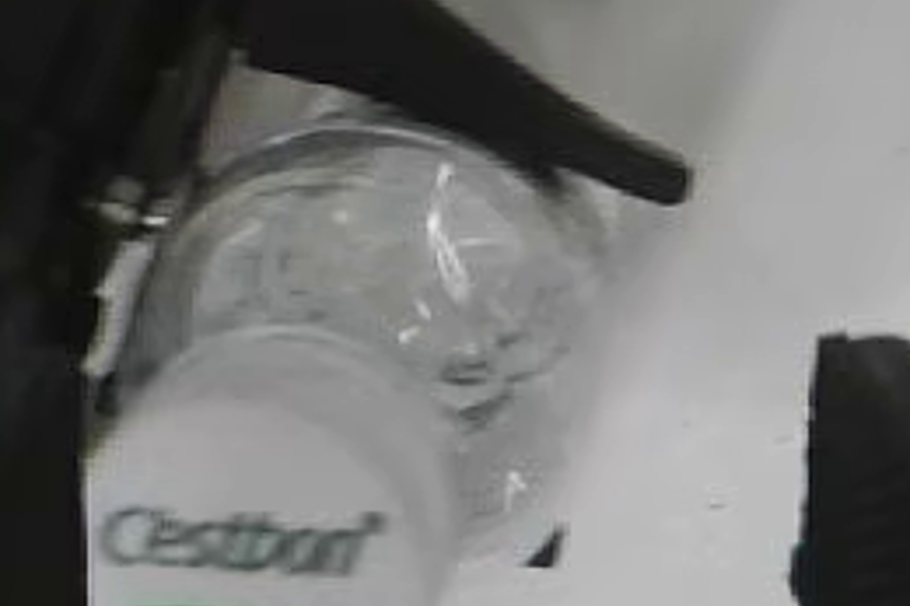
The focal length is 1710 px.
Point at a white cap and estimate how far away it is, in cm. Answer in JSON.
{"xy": [267, 499], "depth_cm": 10.1}
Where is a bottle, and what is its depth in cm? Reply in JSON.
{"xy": [330, 439], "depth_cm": 10.1}
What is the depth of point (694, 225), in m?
0.212
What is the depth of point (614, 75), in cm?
21.3
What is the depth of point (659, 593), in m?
0.215
